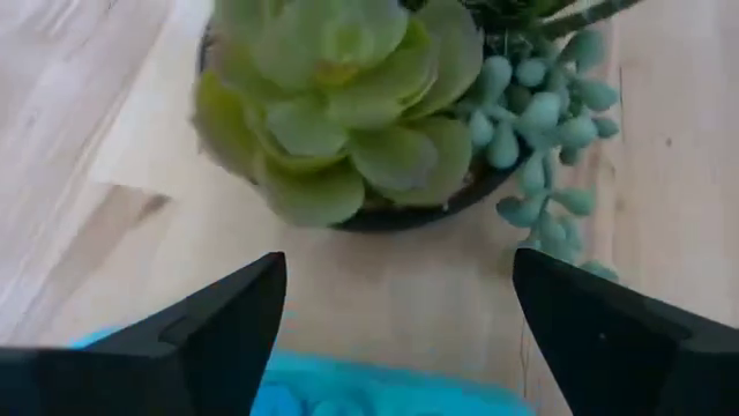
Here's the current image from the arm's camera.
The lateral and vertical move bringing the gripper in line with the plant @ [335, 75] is 0.018 metres to the left and 0.054 metres up.
